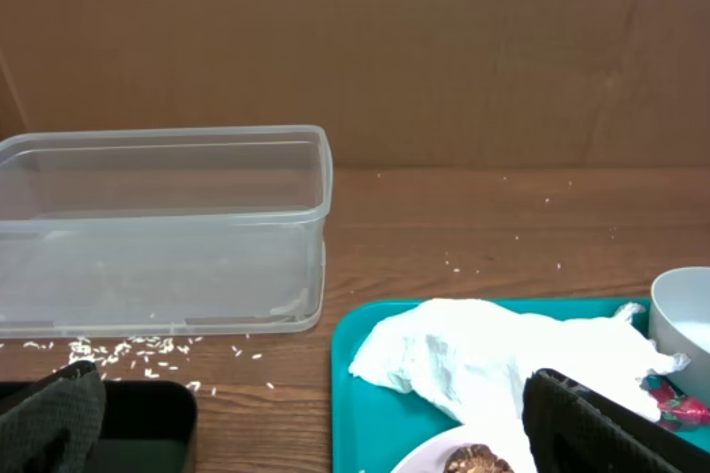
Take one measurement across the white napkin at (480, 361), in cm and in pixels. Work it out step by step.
Physical size ≈ 20.2 cm
Edge pixels: (353, 361), (687, 361)
Size in pixels = 687 − 353 = 334 px
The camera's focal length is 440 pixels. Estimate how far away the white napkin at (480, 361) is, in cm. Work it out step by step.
Depth = focal length × physical size ÷ size in pixels = 440 × 20.2 ÷ 334 = 26.6 cm
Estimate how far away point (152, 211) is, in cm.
47.7
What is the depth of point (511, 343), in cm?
26.0
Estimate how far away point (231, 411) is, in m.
0.280
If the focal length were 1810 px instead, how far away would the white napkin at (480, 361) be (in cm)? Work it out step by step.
Depth = focal length × physical size ÷ size in pixels = 1810 × 20.2 ÷ 334 = 109.5 cm
